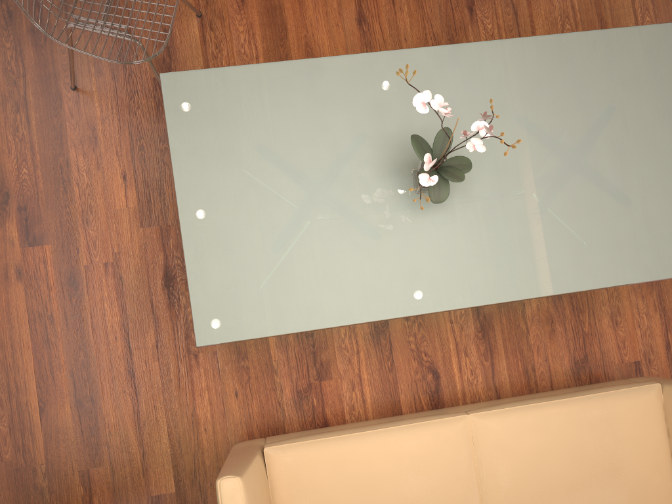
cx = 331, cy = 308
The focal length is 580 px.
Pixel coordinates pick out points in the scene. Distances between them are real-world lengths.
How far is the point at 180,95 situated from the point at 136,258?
0.78 meters

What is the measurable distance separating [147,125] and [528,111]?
1562mm

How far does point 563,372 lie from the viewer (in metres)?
2.59

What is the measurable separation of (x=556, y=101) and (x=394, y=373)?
1.24 meters

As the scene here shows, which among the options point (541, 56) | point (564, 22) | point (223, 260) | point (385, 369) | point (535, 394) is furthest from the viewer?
point (564, 22)

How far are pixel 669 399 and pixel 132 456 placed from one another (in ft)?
6.99

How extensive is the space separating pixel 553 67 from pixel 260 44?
1.25 m

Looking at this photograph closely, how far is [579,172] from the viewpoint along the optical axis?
207cm

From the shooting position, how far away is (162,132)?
250 cm

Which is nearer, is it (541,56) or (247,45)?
(541,56)

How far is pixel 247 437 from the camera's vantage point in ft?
8.04

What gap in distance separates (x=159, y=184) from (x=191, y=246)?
70 centimetres

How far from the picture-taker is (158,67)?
2.52 m

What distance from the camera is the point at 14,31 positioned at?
8.12 ft

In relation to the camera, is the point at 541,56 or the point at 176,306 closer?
the point at 541,56

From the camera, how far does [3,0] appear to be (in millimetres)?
2481

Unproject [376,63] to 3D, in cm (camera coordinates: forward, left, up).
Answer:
(202, -16, 86)

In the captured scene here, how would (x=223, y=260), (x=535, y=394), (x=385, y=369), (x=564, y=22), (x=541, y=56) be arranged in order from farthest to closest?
(x=564, y=22) > (x=385, y=369) > (x=535, y=394) > (x=541, y=56) > (x=223, y=260)

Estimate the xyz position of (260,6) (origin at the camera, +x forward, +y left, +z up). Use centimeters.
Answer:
(258, 31, 134)

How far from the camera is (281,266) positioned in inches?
76.7

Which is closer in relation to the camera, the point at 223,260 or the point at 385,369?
the point at 223,260

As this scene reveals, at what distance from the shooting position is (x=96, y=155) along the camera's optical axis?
247 cm

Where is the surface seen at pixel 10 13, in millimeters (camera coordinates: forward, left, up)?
(2481, 1374, 1263)
